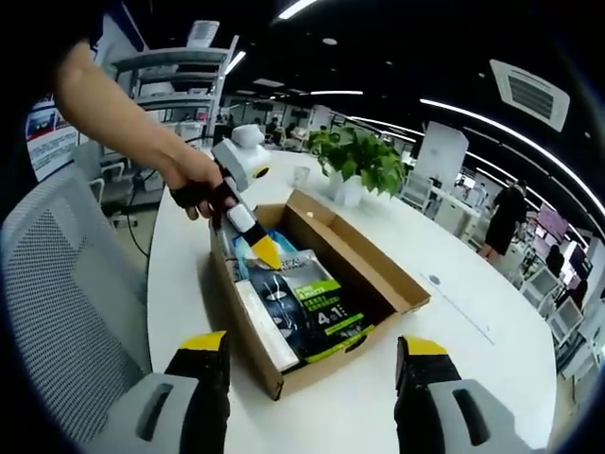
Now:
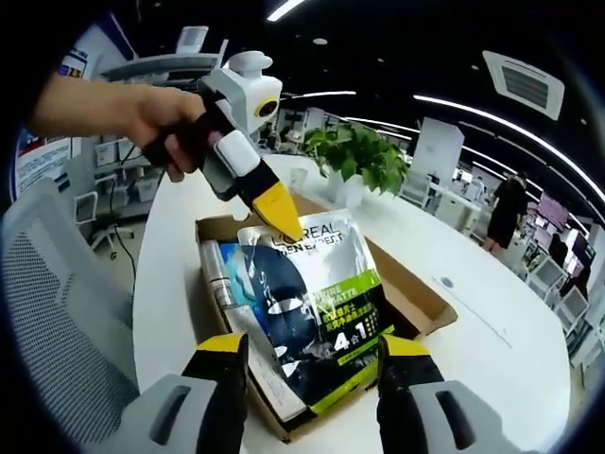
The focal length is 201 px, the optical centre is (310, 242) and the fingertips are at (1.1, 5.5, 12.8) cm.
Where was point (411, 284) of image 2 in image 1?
[394, 273]
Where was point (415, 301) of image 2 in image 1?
[396, 287]
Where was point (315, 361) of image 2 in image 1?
[305, 329]
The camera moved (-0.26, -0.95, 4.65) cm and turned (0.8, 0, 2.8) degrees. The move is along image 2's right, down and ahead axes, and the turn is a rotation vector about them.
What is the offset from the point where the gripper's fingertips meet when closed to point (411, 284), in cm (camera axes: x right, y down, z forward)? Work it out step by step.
Same point in image 1: (394, 273)
Lens distortion: too large to triangulate
Depth by eye ≈ 31.3 cm
Right of the camera ≈ 17.6 cm
Down from the camera ≈ 7.3 cm
Offset = (right, down, depth) - fingertips = (17.6, 7.3, 31.3) - (1.1, 5.5, 12.8) = (16.5, 1.8, 18.5) cm
Between the fingers? no
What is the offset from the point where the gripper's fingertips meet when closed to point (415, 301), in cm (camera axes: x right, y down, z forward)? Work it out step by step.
Same point in image 1: (396, 287)
Lens distortion: too large to triangulate
Depth by eye ≈ 30.2 cm
Right of the camera ≈ 18.1 cm
Down from the camera ≈ 10.2 cm
Offset = (right, down, depth) - fingertips = (18.1, 10.2, 30.2) - (1.1, 5.5, 12.8) = (17.0, 4.7, 17.4) cm
Between the fingers? no
